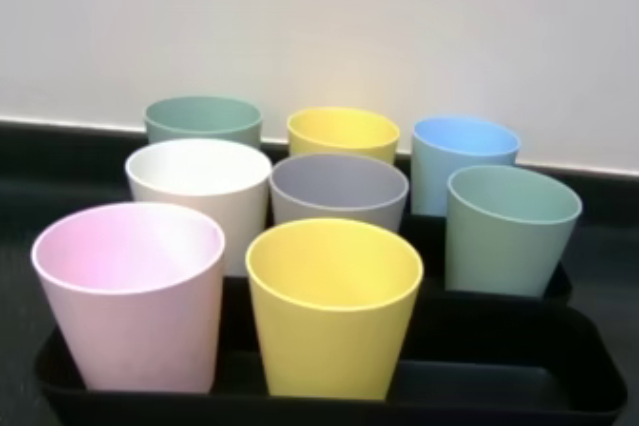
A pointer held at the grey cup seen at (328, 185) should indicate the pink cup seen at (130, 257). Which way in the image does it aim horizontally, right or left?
Left

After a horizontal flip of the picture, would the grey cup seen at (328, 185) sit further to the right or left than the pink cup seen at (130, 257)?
Left

